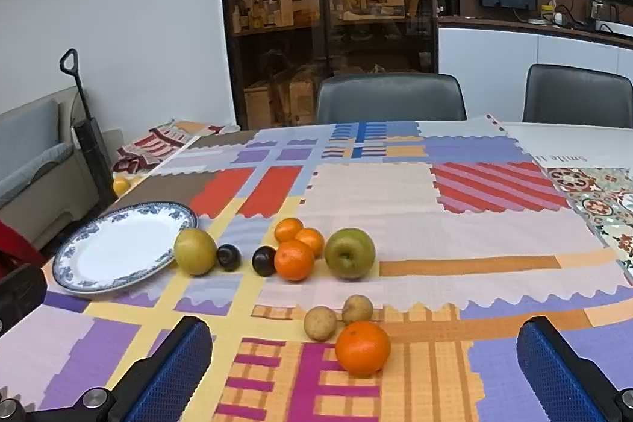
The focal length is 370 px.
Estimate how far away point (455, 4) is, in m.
1.365
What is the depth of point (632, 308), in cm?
27.9
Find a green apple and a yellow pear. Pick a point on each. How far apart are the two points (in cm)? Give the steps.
Green apple: pixel (350, 253), depth ~ 34.1 cm
Yellow pear: pixel (195, 252), depth ~ 35.3 cm
Offset in the image plane ~ 16.1 cm
Depth offset = 35.3 - 34.1 = 1.2 cm
Straight-line distance = sqrt(offset in the image plane**2 + depth offset**2) = sqrt(16.1**2 + 1.2**2) = 16.1 cm
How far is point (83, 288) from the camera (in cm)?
32.1
